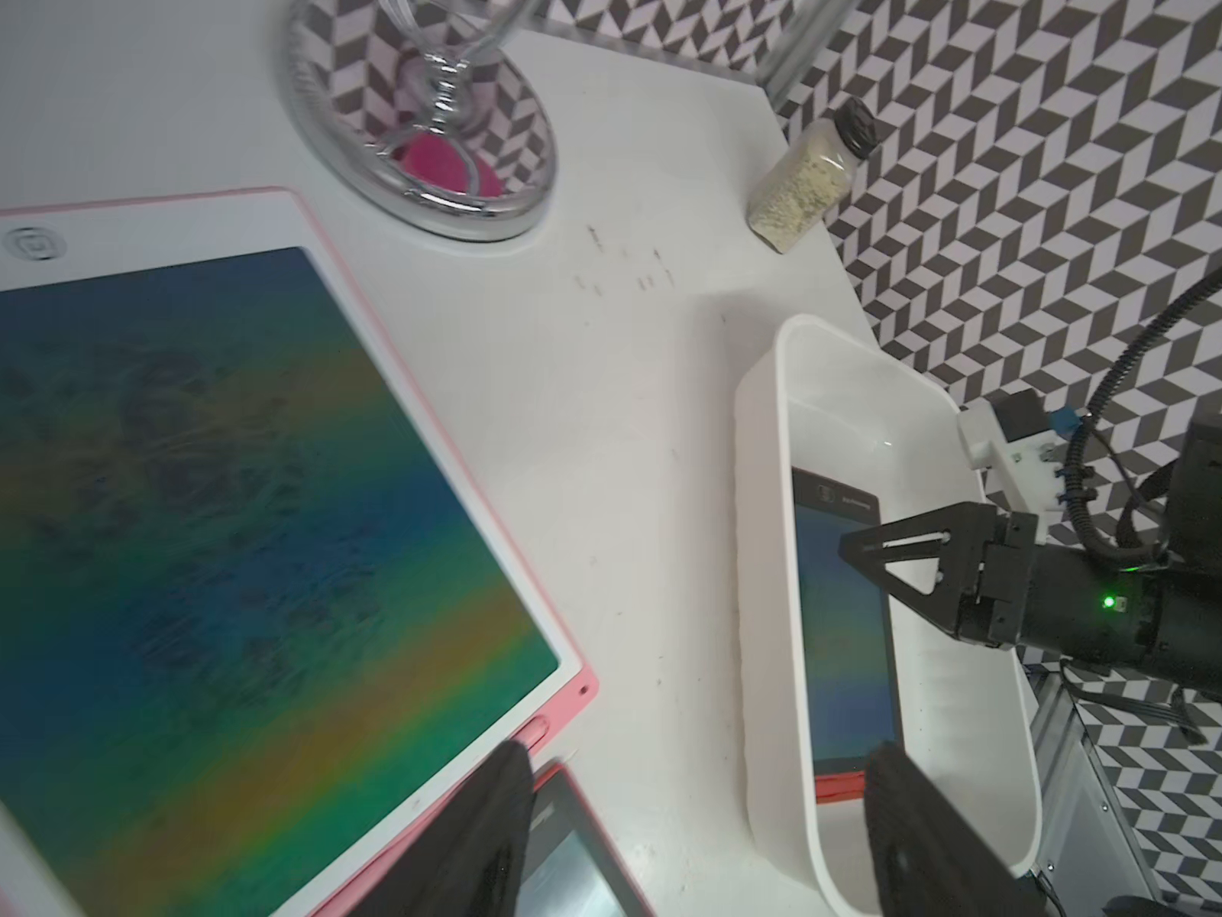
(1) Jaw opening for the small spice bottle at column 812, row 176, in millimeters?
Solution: about 60mm
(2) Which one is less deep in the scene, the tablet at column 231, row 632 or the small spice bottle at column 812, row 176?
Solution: the tablet
